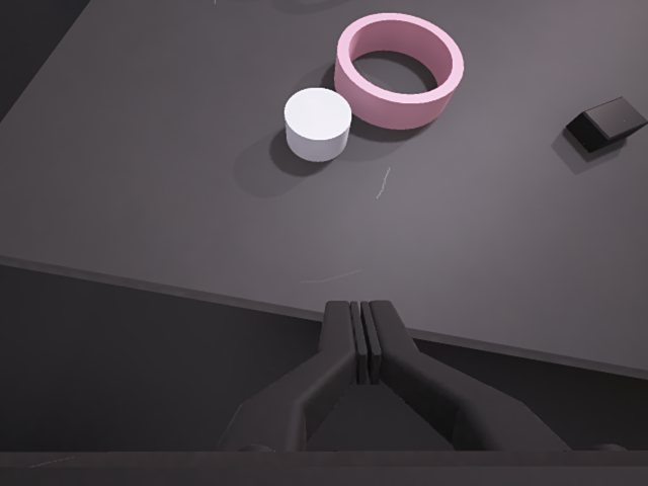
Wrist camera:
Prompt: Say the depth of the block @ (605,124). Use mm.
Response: That's 208 mm.

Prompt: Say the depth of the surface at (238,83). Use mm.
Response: That's 221 mm.

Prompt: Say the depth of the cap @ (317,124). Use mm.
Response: That's 184 mm.

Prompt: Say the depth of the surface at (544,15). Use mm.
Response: That's 276 mm.

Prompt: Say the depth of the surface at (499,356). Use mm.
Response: That's 975 mm.

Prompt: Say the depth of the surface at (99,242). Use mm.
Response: That's 171 mm.

